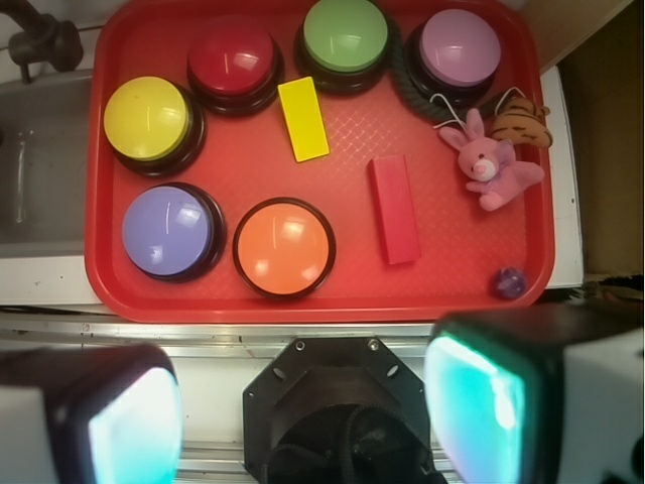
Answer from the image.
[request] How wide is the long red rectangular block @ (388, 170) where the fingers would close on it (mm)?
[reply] 30 mm
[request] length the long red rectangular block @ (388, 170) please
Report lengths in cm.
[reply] 9.0 cm
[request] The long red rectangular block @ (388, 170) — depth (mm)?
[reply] 282 mm
